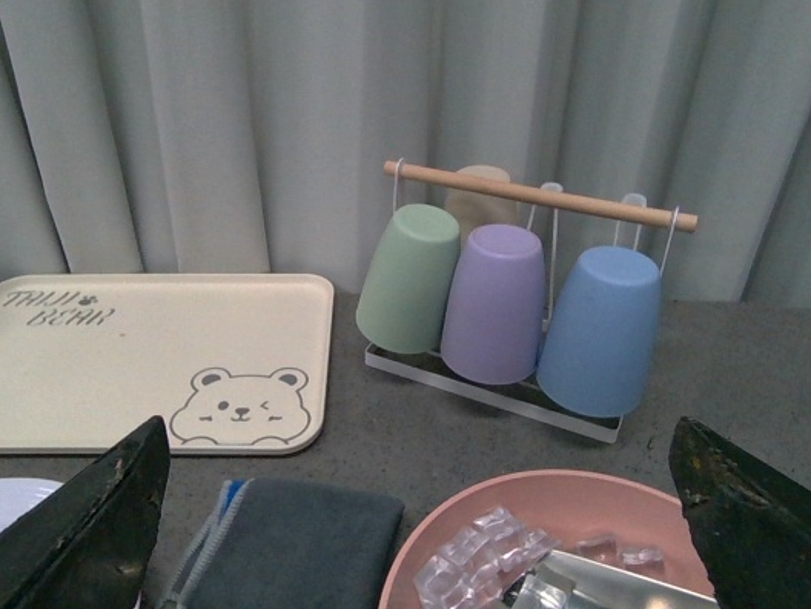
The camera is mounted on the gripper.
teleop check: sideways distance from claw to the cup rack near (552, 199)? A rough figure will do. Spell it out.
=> fifteen centimetres to the right
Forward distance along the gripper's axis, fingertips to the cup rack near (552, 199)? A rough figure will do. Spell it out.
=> forty centimetres
